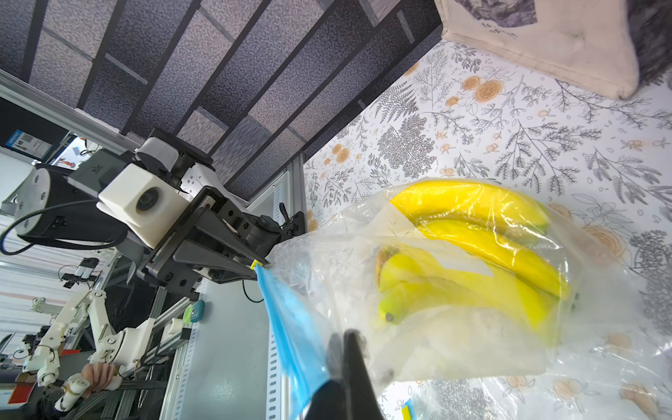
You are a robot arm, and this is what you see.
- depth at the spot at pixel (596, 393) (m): 0.196
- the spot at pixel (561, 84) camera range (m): 0.312
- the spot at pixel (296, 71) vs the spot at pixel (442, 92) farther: spot at pixel (296, 71)
